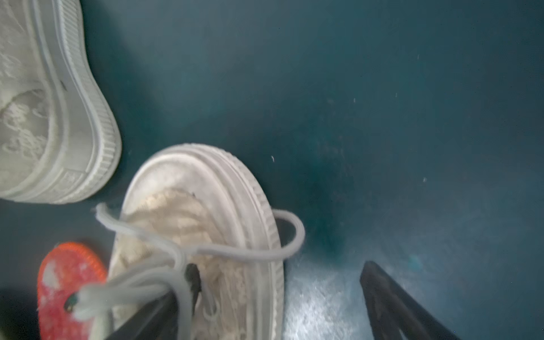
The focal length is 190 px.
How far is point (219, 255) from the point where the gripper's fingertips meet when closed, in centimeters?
3.1

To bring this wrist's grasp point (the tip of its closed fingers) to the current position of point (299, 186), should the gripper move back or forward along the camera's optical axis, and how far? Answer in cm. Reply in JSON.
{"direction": "forward", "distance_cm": 4.9}

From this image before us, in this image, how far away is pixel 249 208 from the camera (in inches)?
4.22

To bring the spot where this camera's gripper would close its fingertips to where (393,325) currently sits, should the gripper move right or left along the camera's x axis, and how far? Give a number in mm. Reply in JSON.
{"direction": "right", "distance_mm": 43}

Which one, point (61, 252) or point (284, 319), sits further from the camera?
point (61, 252)

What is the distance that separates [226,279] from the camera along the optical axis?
0.329 ft

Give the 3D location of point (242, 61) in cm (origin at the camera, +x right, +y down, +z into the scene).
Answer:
(-2.7, -8.4, 16.1)

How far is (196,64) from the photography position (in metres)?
0.167

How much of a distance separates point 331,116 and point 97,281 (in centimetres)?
22.1

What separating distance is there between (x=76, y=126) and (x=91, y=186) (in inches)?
1.81

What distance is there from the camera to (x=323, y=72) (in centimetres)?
15.0

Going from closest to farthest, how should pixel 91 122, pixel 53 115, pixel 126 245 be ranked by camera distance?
pixel 126 245 < pixel 53 115 < pixel 91 122

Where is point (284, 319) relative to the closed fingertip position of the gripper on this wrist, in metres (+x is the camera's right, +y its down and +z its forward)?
(0.007, 0.052, 0.043)

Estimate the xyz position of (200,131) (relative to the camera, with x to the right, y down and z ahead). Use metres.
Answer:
(-0.063, -0.028, 0.161)

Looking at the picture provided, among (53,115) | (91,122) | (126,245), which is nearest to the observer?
(126,245)

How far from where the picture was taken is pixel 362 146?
141 mm

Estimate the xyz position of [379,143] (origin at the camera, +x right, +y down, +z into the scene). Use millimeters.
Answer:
(77, -16, 139)

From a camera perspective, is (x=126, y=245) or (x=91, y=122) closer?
(x=126, y=245)

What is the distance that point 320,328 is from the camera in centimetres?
13.3

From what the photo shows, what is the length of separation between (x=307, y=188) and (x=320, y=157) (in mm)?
24

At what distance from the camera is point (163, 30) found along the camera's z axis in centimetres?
17.5

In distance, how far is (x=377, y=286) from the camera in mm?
81

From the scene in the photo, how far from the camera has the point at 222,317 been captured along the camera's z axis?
0.099m

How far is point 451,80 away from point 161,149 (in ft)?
0.758

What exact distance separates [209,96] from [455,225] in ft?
0.664

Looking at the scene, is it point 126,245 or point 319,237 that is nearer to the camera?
point 126,245

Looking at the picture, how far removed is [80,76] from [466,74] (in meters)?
0.292
